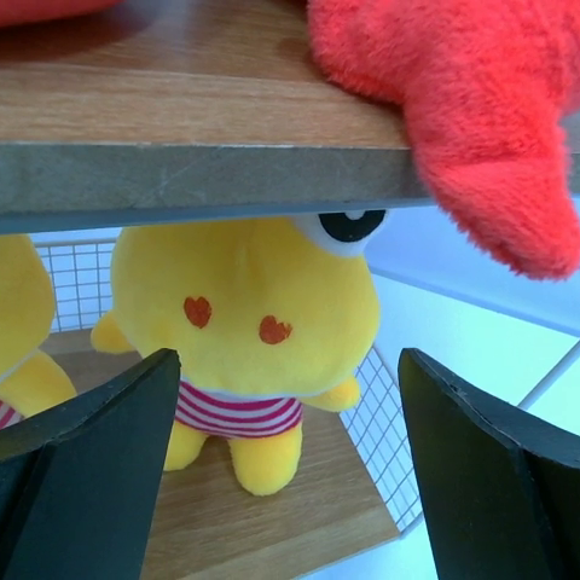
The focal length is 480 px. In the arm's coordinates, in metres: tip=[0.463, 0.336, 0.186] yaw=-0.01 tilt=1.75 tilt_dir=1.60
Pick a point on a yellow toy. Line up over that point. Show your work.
Yellow toy: pixel (265, 302)
Where the gripper would land: (226, 552)
Error right in the picture ≈ -0.009 m, after correcting for the viewing angle (in raw pixels, the point is right of the landing spot)
Error up in the picture ≈ 0.024 m
Picture right, in the arm's axes = (cos(yaw), sin(yaw)) = (cos(-0.01), sin(-0.01)) = (1.000, -0.010)
Picture up, in the arm's axes = (-sin(yaw), cos(yaw)) = (0.010, 1.000)
Move = error right × picture right + error up × picture up = -0.009 × (1.000, -0.010) + 0.024 × (0.010, 1.000) = (-0.009, 0.024) m
Target = tip + move = (0.463, 0.336) + (-0.009, 0.024) = (0.454, 0.360) m
Length of the move = √((-0.009)² + 0.024²) = 0.026 m
Lined up to begin with (within 0.02 m)? 0.026 ≥ 0.02, so no
